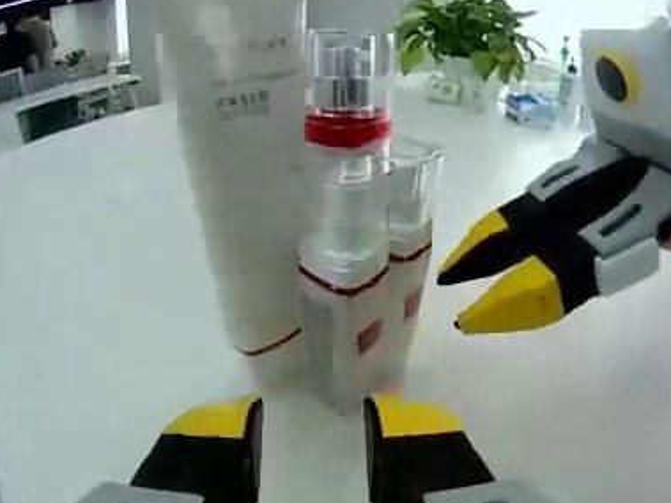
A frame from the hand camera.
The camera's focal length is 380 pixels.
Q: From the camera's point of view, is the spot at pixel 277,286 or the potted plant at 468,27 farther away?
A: My answer is the potted plant at 468,27.
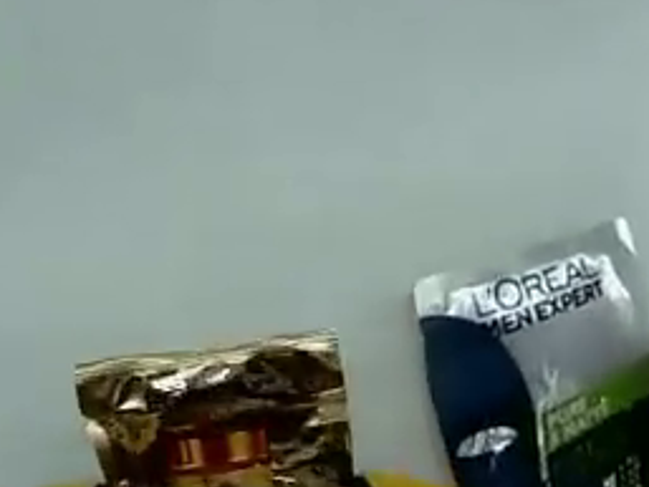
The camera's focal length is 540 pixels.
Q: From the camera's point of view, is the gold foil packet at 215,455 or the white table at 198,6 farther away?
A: My answer is the white table.
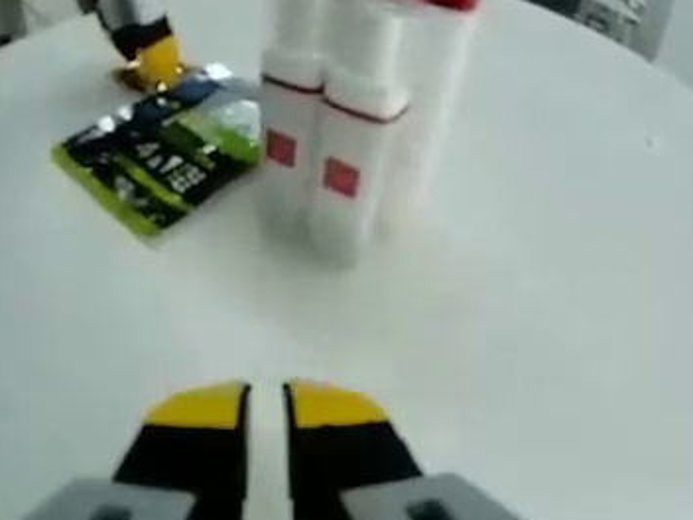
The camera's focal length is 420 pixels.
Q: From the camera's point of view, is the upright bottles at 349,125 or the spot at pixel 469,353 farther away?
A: My answer is the spot at pixel 469,353.
